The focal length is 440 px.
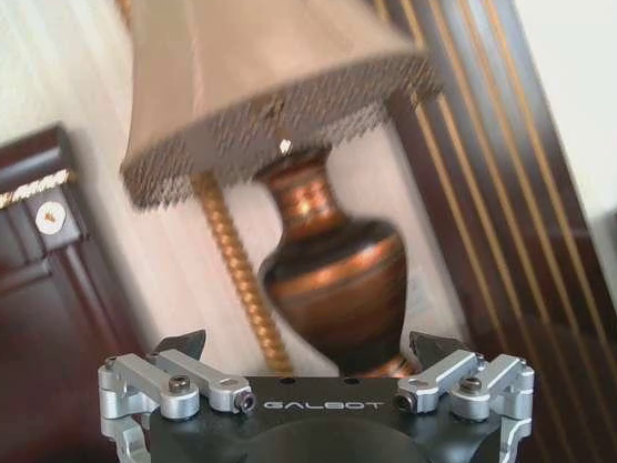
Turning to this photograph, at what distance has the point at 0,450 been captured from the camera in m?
0.790

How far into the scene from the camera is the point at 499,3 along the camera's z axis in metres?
0.922

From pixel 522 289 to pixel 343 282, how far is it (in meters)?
0.553

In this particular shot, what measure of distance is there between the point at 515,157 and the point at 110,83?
852mm

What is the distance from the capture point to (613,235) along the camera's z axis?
3.463ft

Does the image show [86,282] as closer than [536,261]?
Yes

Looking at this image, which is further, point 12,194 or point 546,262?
point 546,262

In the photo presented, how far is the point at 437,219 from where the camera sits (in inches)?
36.93

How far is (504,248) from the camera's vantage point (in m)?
0.954

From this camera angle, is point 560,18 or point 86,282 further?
point 560,18

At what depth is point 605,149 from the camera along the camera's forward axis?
104.0 cm

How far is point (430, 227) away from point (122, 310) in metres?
0.654

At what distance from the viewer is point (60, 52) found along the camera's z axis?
0.837 metres

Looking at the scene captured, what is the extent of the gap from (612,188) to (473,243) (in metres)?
0.398

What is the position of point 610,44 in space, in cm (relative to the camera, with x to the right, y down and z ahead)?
(68.5, -42.3, 102.0)

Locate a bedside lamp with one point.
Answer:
(272,93)

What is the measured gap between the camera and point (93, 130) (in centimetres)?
84.7

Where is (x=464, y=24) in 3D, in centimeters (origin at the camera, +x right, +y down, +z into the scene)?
(31.9, -42.4, 90.9)
